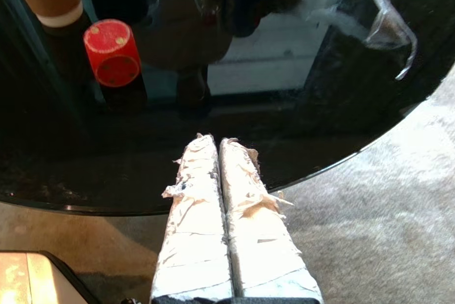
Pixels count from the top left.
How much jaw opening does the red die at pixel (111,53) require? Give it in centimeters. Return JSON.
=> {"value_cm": 4.7}
